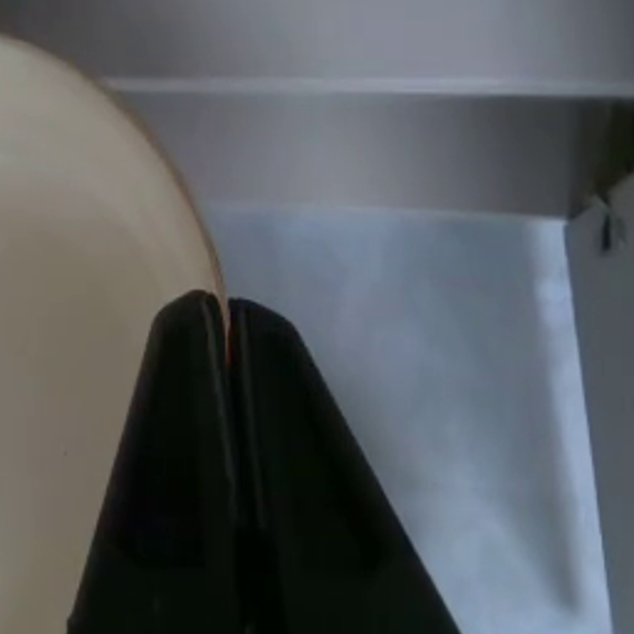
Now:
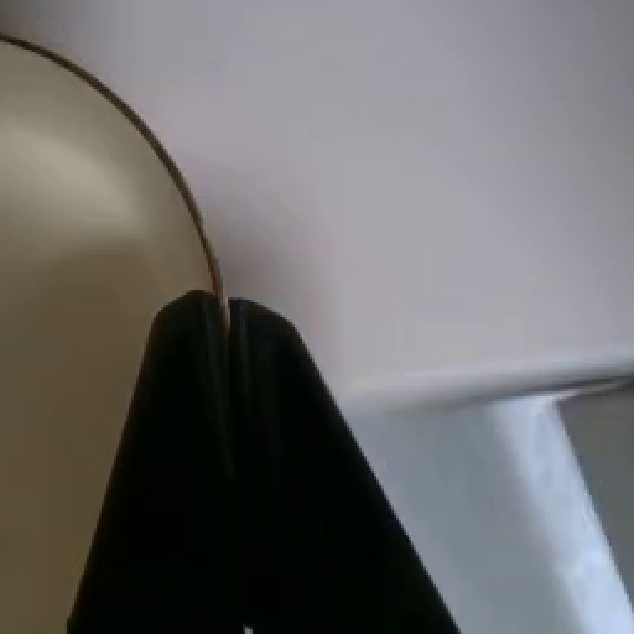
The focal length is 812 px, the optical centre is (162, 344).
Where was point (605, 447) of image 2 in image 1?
[581, 250]
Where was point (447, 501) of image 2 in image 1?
[479, 307]
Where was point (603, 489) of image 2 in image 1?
[576, 284]
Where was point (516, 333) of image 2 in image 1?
[476, 73]
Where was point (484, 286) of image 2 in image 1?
[467, 50]
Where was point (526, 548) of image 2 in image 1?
[528, 351]
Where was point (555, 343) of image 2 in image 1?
[493, 81]
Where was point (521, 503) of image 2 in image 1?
[533, 319]
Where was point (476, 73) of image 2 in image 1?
out of view
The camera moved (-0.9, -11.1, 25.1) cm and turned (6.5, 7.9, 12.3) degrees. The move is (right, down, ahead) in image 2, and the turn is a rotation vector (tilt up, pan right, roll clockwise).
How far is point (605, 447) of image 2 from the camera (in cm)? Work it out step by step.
Match in image 1: (581, 250)
Lens distortion: small
Without the rotation = (581, 250) rotated by (-6.5, -7.9, -12.3) degrees = (427, 275)
Shift in x = 427 − 605 = -178 px
Pixels from centre = 427 − 162 = 265 px
Depth = (focal length × move right − pixels from centre × move ahead) ÷ shift = (812 × (-0.9) − 265 × 25.1) ÷ (-178) = (-730.8 − 6651.5) ÷ (-178) = -7382.3 ÷ (-178) = 41.5 cm
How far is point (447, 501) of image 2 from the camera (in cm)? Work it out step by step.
Match in image 1: (479, 307)
Lens distortion: small
Without the rotation = (479, 307) rotated by (-6.5, -7.9, -12.3) degrees = (351, 346)
Shift in y = 346 − 501 = -155 px
Pixels from centre = 346 − 344 = 2 px
Depth = (focal length × move down − pixels from centre × move ahead) ÷ shift = (812 × (-11.1) − 2 × 25.1) ÷ (-155) = (-9013.2 − 50.2) ÷ (-155) = -9063.4 ÷ (-155) = 58.5 cm
